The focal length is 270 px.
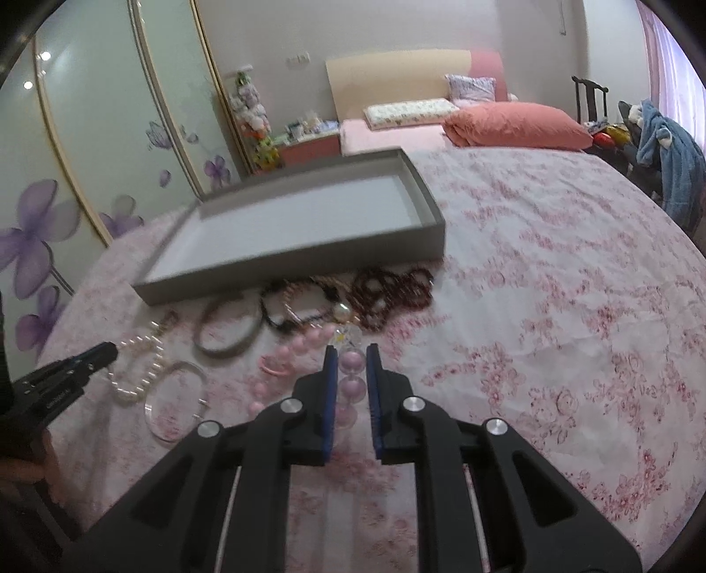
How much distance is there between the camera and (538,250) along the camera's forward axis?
0.653ft

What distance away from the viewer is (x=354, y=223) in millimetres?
274

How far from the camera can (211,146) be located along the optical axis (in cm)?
158.0

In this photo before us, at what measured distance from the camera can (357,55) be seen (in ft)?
5.00

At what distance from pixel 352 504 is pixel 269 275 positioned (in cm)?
18.2

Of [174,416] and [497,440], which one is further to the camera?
[174,416]

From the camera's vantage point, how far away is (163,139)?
109.1 cm

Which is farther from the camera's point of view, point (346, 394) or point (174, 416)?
point (174, 416)

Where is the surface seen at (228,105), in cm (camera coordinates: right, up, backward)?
(-102.2, 151.0, -170.2)

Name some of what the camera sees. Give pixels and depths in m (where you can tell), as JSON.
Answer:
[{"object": "grey shallow tray", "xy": [283, 265], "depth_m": 0.215}, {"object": "white pearl bracelet", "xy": [146, 379]}, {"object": "dark red bead string", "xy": [388, 291]}, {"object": "pink bead bracelet", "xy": [305, 344]}]

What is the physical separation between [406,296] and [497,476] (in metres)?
0.15

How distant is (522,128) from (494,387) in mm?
1245

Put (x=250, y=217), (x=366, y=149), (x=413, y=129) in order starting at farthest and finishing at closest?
(x=413, y=129) → (x=366, y=149) → (x=250, y=217)

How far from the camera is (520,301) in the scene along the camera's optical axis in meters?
0.17

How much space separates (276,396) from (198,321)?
0.12 m

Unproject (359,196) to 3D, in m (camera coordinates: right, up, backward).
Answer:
(0.010, 0.110, -0.316)

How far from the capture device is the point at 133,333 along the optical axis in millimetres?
229

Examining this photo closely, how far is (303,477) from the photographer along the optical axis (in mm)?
119
